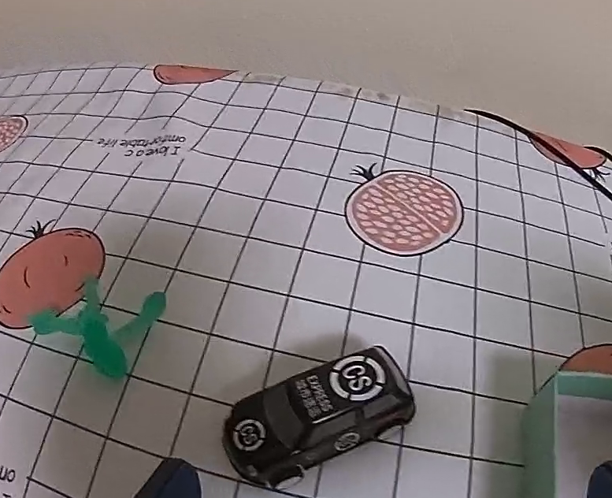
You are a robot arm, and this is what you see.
Tell me the distance between pixel [264, 209] and pixel [235, 33].
A) 0.41 m
B) 0.20 m
B)
Tell me the distance between pixel [553, 91] and pixel [324, 138].
A) 0.04 m
B) 0.19 m
C) 0.09 m
D) 0.41 m
B)
Tell me the distance between pixel [365, 408] and pixel [445, 120].
A) 0.46 m
B) 0.24 m
C) 0.12 m
B)
Determine whether pixel [324, 138] is positioned farther from the camera than pixel [365, 408].
A) No
B) Yes
B)
Tell me the distance from the viewpoint to pixel [581, 475].
A) 0.08 m
B) 0.22 m
C) 0.16 m
D) 0.11 m
C)
